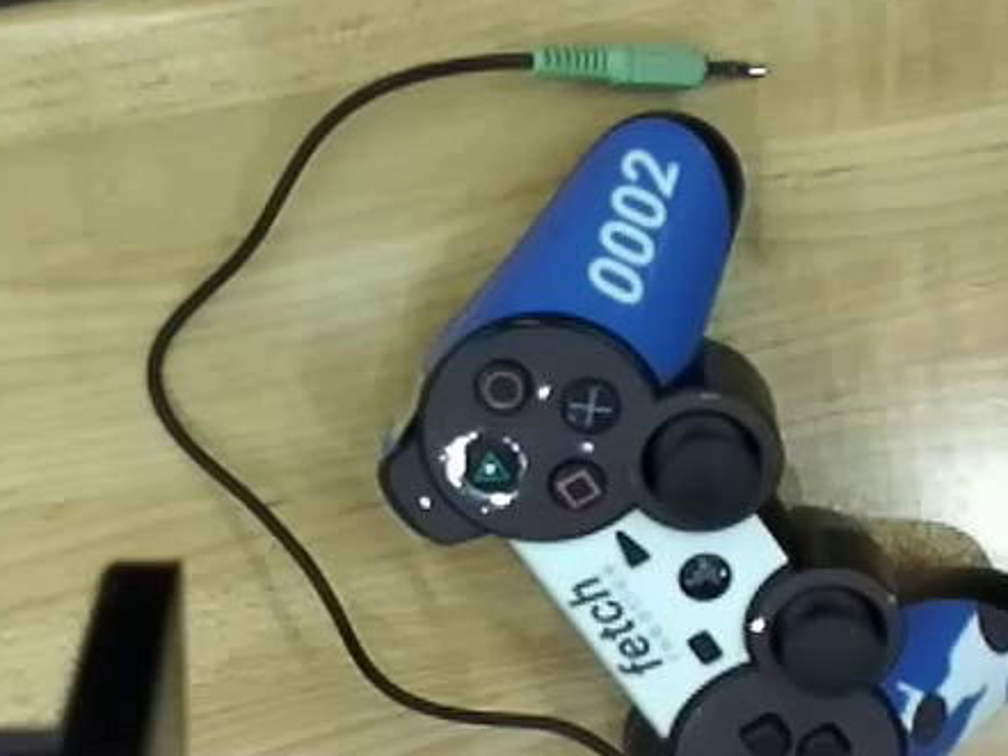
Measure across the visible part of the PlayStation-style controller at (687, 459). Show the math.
Actual size ≈ 14.0 cm
Edges: (501, 266), (959, 741)
Apparent size = √((959 − 501)² + (741 − 266)²) = 660 px
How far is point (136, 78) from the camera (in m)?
0.345
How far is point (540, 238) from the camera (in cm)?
33.1
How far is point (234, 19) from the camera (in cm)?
34.2
